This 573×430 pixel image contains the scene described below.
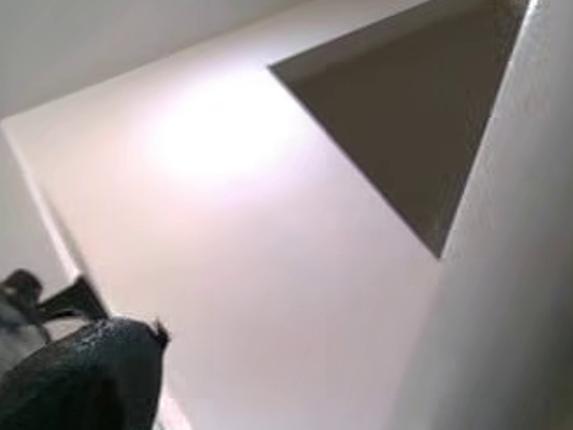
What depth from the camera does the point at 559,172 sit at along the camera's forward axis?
88 millimetres

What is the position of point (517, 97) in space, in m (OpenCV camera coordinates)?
(0.030, -0.015, 0.092)

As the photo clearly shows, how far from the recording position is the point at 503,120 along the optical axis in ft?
0.307

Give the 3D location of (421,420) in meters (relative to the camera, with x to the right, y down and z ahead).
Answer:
(0.020, 0.030, 0.102)

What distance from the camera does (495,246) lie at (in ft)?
0.309

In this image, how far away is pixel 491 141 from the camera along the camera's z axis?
0.096 meters

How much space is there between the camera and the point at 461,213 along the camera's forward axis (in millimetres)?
101

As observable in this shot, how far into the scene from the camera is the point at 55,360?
0.079 meters

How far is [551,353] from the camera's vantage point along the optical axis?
0.093 meters

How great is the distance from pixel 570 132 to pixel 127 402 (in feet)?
0.210

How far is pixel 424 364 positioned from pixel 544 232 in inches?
1.04

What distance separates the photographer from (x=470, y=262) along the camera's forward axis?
97mm

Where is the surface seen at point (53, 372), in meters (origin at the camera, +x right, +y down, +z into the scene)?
(-0.025, 0.017, 0.077)

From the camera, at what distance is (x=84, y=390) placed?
0.078 metres
